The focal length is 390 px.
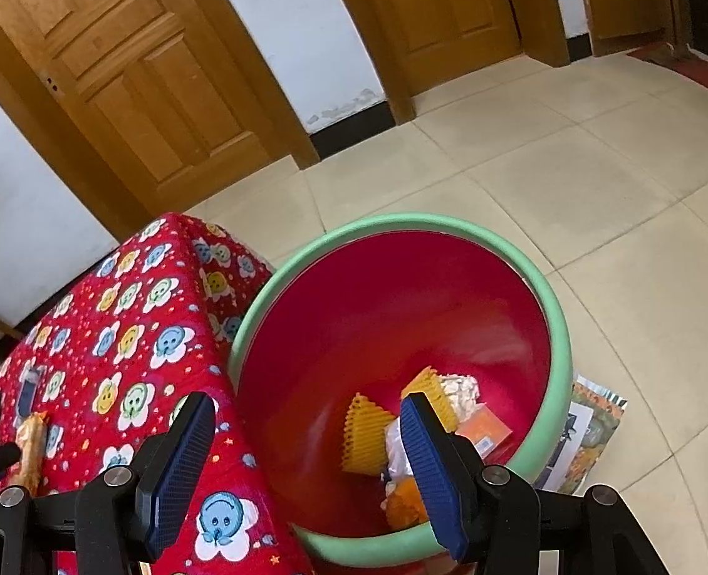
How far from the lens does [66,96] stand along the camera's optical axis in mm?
1191

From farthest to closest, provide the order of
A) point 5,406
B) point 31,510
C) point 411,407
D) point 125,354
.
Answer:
1. point 5,406
2. point 125,354
3. point 411,407
4. point 31,510

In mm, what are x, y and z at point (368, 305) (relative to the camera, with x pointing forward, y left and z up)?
(356, -13, -17)

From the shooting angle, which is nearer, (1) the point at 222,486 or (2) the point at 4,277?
(1) the point at 222,486

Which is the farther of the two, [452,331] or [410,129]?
[410,129]

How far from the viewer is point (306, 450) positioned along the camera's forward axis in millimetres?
345

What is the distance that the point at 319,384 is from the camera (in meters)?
0.37

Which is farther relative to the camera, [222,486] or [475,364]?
[475,364]

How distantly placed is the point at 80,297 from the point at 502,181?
110.4cm

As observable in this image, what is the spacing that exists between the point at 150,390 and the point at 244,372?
7.7cm

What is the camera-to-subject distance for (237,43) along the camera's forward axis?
44.82 inches

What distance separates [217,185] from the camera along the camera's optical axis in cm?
171.1

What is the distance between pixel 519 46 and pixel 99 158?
213.2 centimetres

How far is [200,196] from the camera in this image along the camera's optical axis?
172.6 centimetres

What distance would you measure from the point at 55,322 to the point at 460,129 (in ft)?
4.59

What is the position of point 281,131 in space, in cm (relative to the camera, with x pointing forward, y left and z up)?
(142.2, 27.5, 61.8)

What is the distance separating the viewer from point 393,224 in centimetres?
29.9

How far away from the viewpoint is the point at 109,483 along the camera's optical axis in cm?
6.2

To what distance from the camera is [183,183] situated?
1.66m

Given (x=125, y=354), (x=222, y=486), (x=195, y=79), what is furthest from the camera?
(x=195, y=79)

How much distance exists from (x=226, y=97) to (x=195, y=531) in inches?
65.15

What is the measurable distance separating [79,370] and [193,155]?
1532mm

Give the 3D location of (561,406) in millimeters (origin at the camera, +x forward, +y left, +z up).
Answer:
(164, -103, -56)
